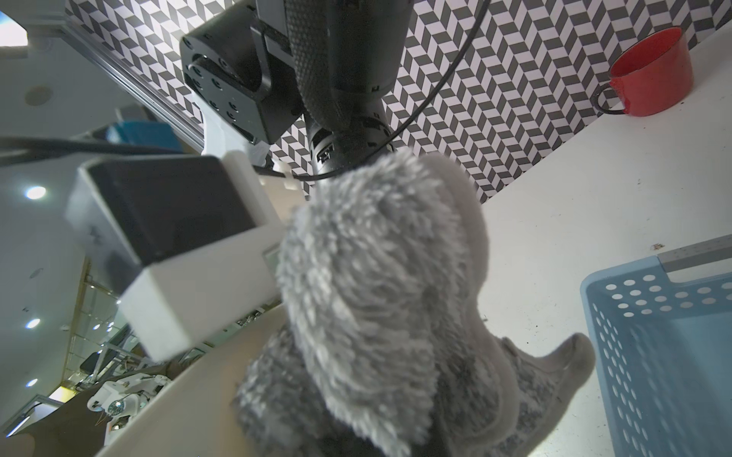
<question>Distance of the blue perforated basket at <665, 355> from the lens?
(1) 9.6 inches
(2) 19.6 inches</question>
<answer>(1)</answer>
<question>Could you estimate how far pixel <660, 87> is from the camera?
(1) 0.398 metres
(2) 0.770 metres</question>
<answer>(1)</answer>
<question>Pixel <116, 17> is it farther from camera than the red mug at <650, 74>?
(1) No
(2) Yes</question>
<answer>(2)</answer>
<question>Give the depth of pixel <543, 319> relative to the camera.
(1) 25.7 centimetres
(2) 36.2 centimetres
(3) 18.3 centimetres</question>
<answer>(2)</answer>
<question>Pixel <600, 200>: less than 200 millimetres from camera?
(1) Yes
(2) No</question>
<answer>(2)</answer>
